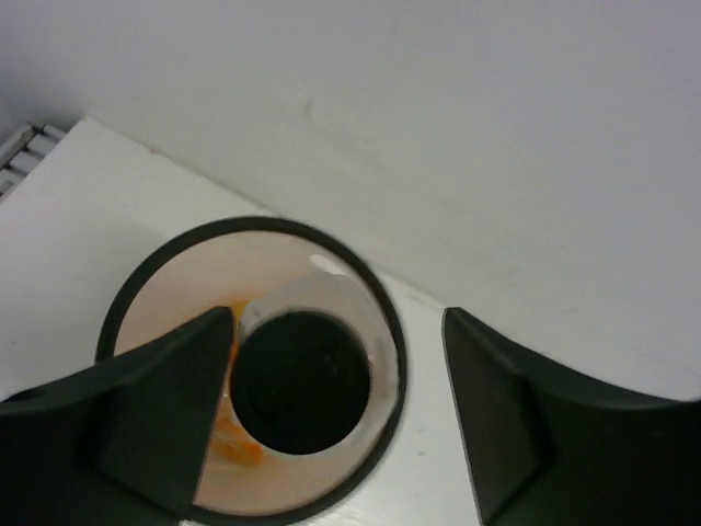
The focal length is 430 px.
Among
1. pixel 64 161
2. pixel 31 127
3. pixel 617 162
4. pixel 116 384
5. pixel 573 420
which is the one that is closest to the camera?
pixel 573 420

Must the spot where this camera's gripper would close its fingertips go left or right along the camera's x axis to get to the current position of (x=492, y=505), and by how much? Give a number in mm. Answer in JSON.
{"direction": "right", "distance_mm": 38}

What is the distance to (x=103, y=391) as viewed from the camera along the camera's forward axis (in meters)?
0.076

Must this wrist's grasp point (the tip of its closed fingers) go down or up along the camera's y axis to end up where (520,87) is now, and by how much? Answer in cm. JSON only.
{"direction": "up", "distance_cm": 15.3}

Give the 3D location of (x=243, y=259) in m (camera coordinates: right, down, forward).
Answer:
(-0.078, -0.007, 0.305)

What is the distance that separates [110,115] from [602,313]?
0.646m

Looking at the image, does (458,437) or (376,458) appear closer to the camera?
(376,458)

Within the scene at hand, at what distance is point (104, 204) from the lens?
0.502 m

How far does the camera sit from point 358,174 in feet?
1.493

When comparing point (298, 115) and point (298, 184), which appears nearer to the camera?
point (298, 115)

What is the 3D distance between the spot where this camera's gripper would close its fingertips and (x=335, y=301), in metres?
0.177

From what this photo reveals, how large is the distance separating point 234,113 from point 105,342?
28.7 centimetres

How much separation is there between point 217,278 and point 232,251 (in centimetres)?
2.7

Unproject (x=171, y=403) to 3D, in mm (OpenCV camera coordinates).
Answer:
(-43, 32, 101)

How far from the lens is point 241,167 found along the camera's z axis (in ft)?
1.680

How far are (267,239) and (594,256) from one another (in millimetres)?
341

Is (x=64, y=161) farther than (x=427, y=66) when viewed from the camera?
Yes

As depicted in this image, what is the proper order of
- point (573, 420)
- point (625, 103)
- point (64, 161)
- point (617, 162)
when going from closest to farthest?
point (573, 420)
point (625, 103)
point (617, 162)
point (64, 161)

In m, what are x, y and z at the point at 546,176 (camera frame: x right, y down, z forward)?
(0.171, -0.082, 0.378)

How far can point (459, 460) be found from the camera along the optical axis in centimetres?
54.4

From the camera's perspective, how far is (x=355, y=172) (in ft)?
1.488

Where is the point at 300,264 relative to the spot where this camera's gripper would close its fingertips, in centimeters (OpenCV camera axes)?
(-3.4, -2.0, 17.0)

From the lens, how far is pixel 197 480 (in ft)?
0.385

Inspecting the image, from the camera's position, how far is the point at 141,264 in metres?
0.253

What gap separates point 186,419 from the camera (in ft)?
0.359

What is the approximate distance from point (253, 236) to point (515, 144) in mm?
232

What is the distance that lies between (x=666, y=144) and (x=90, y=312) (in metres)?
0.553
